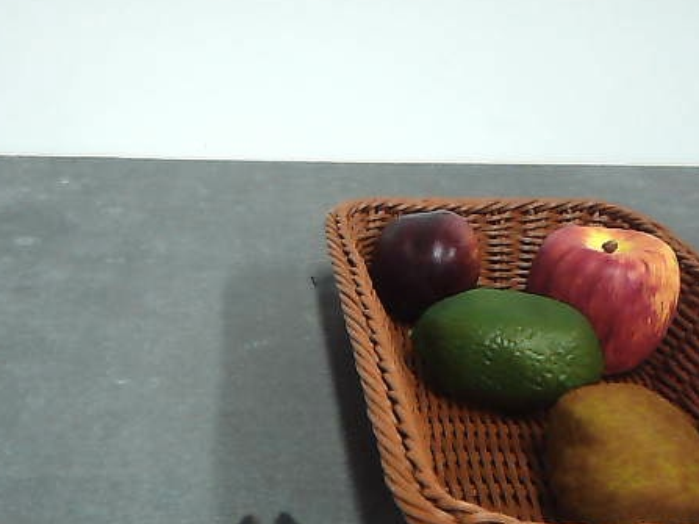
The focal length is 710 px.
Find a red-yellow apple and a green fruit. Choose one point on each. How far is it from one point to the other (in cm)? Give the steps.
Red-yellow apple: pixel (607, 287), depth ≈ 33.7 cm
Green fruit: pixel (505, 344), depth ≈ 31.7 cm
Offset in the image plane ≈ 6.1 cm
Depth offset = 33.7 - 31.7 = 2.0 cm
Distance = √(offset in the image plane² + depth offset²) = √(6.1² + 2.0²) = 6.4 cm
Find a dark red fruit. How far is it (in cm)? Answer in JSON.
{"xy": [426, 258], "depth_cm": 38.5}
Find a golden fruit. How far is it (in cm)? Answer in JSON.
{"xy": [630, 457], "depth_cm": 25.9}
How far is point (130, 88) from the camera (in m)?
0.655
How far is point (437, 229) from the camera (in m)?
0.388
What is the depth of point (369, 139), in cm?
69.2
